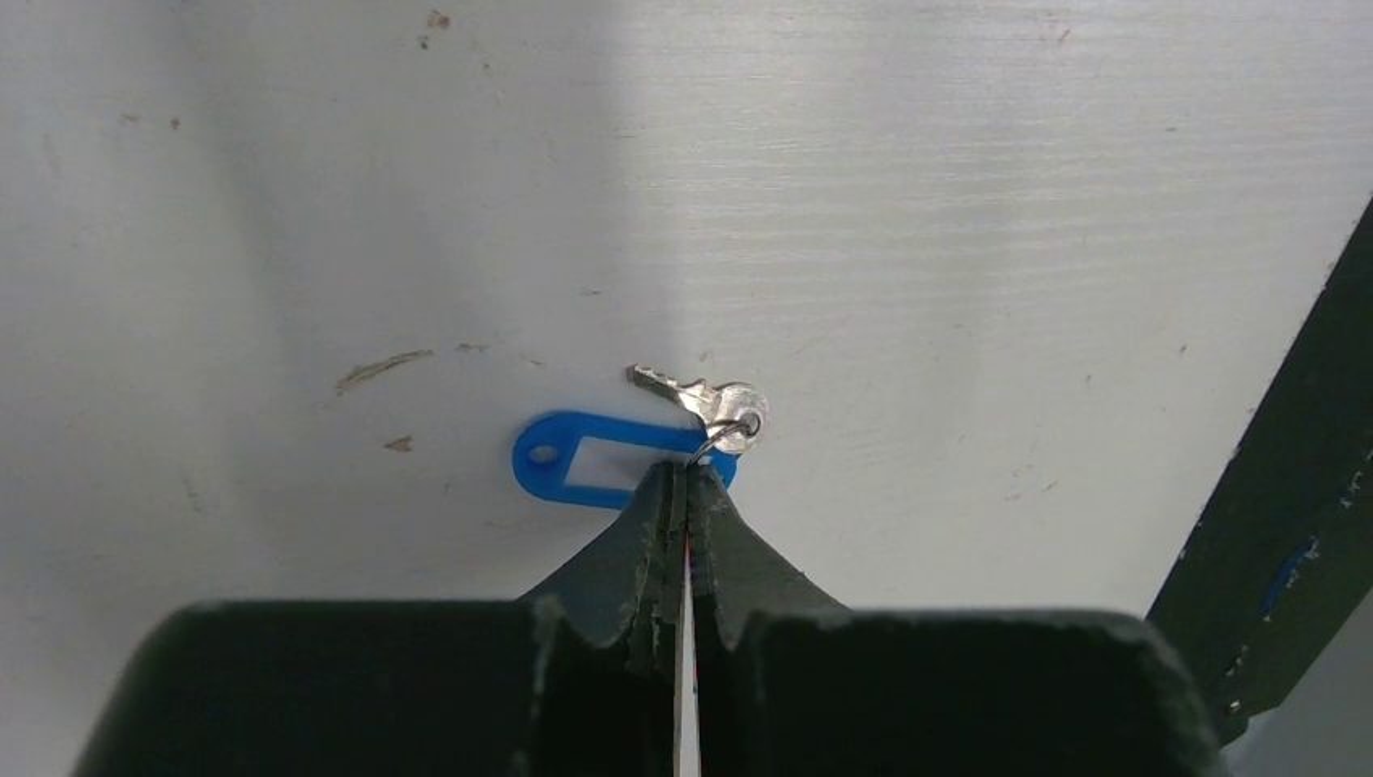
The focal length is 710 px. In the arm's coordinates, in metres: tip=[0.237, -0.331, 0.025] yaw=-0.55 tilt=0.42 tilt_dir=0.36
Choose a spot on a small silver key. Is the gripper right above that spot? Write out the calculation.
Small silver key: pixel (727, 403)
Where the gripper would land: (681, 462)
Offset right in the image ≈ 0.009 m
Offset up in the image ≈ 0.014 m
Image right, in the arm's axes = (cos(yaw), sin(yaw)) = (cos(-0.55), sin(-0.55)) = (0.853, -0.523)
Image up, in the arm's axes = (-sin(yaw), cos(yaw)) = (0.523, 0.853)
Move = offset right × image right + offset up × image up = 0.009 × (0.853, -0.523) + 0.014 × (0.523, 0.853) = (0.015, 0.007) m
New position = tip + move = (0.237, -0.331) + (0.015, 0.007) = (0.252, -0.324) m
Distance to move = √(0.015² + 0.007²) = 0.017 m
Lined up (within 0.02 m)? 0.017 < 0.02, so yes
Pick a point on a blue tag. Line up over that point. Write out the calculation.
Blue tag: pixel (551, 437)
Where the gripper would land: (681, 462)
Offset right in the image ≈ -0.028 m
Offset up in the image ≈ 0.012 m
Image right, in the arm's axes = (cos(yaw), sin(yaw)) = (cos(-0.55), sin(-0.55)) = (0.853, -0.523)
Image up, in the arm's axes = (-sin(yaw), cos(yaw)) = (0.523, 0.853)
Move = offset right × image right + offset up × image up = -0.028 × (0.853, -0.523) + 0.012 × (0.523, 0.853) = (-0.018, 0.025) m
New position = tip + move = (0.237, -0.331) + (-0.018, 0.025) = (0.219, -0.306) m
Distance to move = √((-0.018)² + 0.025²) = 0.031 m
Lined up already (within 0.02 m)? 0.031 ≥ 0.02, so no
